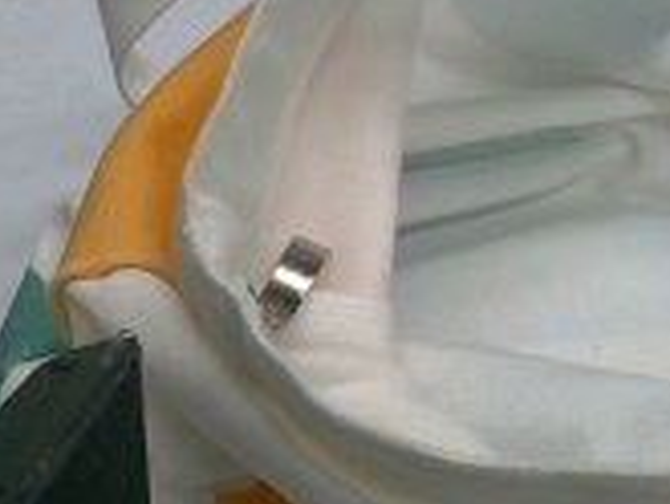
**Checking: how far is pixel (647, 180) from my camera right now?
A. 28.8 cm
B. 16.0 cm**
A.

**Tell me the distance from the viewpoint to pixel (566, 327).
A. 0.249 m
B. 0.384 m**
A.

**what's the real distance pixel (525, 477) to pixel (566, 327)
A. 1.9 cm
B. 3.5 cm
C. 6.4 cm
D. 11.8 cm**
D.

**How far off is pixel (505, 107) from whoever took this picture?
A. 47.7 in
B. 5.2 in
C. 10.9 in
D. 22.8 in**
C.

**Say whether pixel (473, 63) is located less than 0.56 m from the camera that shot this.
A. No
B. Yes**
B.

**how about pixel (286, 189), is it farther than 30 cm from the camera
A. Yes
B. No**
B.

